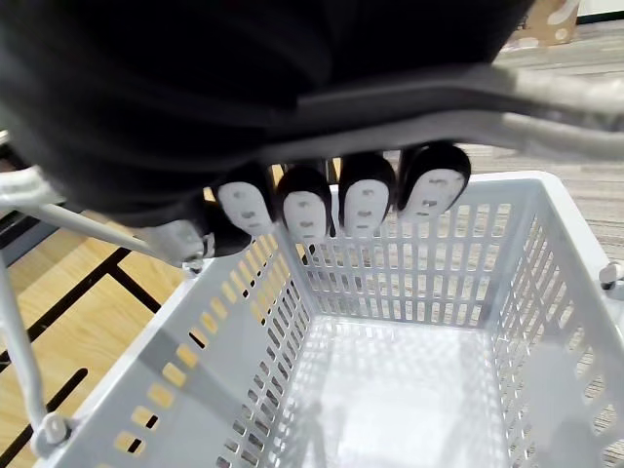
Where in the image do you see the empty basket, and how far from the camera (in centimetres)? x=410, y=283, 33.3cm
